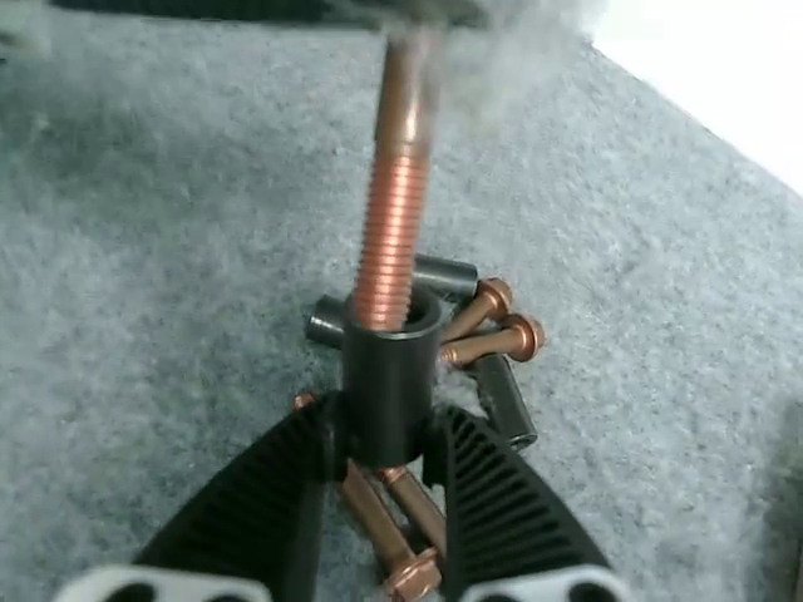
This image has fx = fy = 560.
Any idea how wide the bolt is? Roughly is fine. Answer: 1cm, roughly.
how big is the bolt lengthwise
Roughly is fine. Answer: It comes to about 5cm.
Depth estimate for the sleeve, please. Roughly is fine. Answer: About 11cm.
